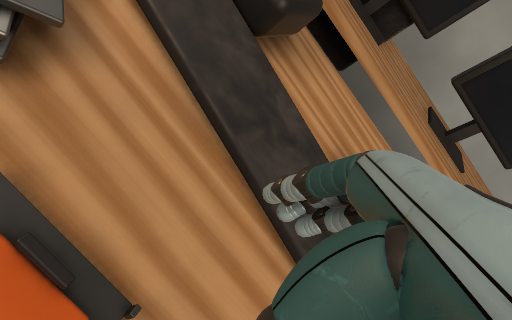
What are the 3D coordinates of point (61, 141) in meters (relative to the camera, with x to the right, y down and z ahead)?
(-0.159, -0.015, 0.270)

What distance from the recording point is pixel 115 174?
11.44 inches

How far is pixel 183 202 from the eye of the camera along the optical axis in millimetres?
329

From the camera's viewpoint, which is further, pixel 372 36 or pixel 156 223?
pixel 372 36

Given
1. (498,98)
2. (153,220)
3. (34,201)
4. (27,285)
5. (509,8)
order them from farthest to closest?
(509,8) → (498,98) → (153,220) → (34,201) → (27,285)

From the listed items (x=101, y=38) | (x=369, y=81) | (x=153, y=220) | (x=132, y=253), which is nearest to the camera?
(x=132, y=253)

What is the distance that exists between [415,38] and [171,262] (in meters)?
2.139

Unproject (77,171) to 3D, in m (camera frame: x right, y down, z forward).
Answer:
(-0.145, 0.009, 0.269)

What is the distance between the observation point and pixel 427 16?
117.4cm

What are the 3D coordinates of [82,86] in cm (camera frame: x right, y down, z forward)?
(-15.9, -6.8, 30.3)

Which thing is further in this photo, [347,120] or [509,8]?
[509,8]

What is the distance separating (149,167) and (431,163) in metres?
1.160

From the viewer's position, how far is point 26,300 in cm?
19.4

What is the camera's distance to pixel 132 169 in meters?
0.304

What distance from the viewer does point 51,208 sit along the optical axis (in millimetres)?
245

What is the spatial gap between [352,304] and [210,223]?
27.9cm

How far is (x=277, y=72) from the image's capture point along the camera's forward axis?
57.8 cm

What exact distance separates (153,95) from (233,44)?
0.541 ft

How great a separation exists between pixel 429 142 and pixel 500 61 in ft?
1.183

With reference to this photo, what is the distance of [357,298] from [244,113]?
360mm

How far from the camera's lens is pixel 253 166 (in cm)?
39.1

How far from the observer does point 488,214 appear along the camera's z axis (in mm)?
65
